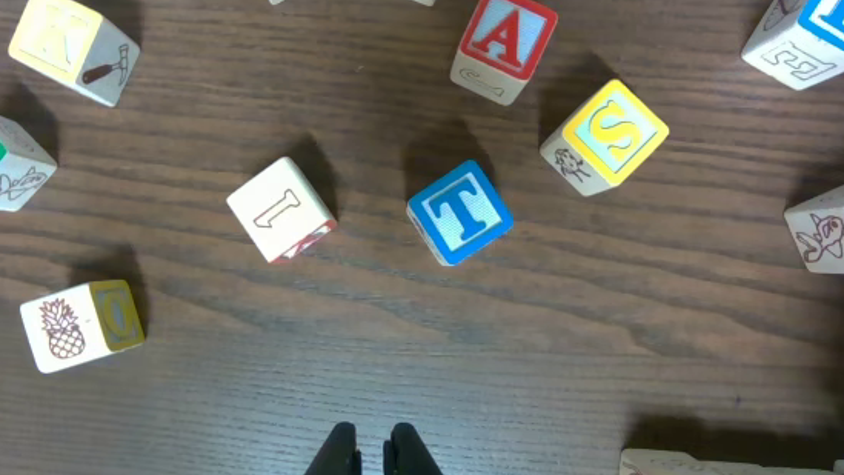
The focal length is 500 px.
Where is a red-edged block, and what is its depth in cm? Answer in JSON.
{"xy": [511, 26], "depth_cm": 18.6}
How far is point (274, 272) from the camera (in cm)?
22.3
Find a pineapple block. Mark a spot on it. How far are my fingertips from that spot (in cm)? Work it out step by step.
Where the fingertips would meet: at (364, 452), depth ≈ 9.5 cm
Pineapple block: at (83, 328), depth ≈ 19.6 cm
Ahead = object depth − fingertip depth = 19.6 − 9.5 = 10.1 cm
Right of the fingertips ≈ -11.2 cm
Down from the fingertips ≈ -1.3 cm
Total distance = √(ahead² + right² + down²) = √(10.1² + (-11.2)² + (-1.3)²) = 15.1 cm
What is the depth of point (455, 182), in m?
0.189
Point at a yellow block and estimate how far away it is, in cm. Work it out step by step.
Location: (617, 131)
Edges: (585, 102), (643, 160)
Span in the image = √((643 − 585)² + (160 − 102)²) = 82 px
True span ≈ 3.0 cm
Depth = focal length × true span ÷ span in the image = 500 × 3.0 ÷ 82 = 18.3 cm
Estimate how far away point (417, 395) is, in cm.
22.2
